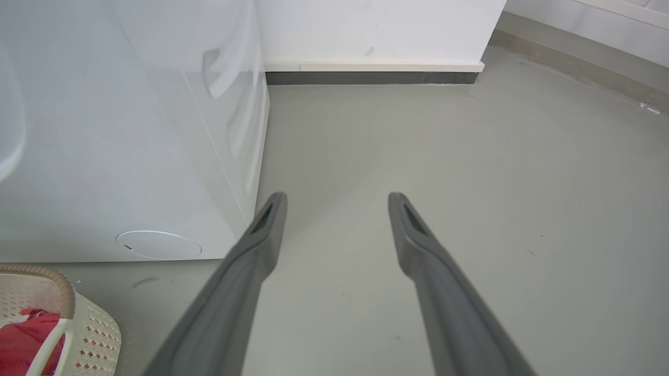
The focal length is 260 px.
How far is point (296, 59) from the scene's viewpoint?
784 mm

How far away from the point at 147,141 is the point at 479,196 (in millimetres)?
619

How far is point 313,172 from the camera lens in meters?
0.610

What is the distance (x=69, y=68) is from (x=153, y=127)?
0.063 m

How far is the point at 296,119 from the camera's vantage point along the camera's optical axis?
2.402 feet

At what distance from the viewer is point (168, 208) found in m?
0.307

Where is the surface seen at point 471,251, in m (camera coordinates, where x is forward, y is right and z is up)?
(0.501, 0.271, -0.130)

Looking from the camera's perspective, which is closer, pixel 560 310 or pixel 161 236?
pixel 161 236

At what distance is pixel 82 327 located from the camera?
0.928 ft

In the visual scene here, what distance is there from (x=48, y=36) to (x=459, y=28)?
865mm

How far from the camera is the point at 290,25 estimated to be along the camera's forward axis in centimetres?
70.8

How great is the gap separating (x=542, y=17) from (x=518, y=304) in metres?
1.372

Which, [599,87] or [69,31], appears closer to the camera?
[69,31]

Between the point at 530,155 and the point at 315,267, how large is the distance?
0.636 metres

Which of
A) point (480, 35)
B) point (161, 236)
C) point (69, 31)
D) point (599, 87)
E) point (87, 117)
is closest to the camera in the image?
point (69, 31)

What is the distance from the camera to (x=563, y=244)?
1.692 feet

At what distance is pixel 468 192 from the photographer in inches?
23.22

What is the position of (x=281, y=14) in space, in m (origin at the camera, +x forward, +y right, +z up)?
(0.685, -0.136, 0.459)

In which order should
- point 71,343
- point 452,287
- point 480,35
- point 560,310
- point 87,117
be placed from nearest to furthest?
point 452,287, point 87,117, point 71,343, point 560,310, point 480,35

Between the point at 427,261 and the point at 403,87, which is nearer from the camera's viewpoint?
the point at 427,261

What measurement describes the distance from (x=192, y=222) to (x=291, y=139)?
39.2cm

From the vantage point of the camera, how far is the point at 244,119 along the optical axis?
18.28 inches

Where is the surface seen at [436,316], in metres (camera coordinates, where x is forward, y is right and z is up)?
(0.069, 0.028, -0.036)
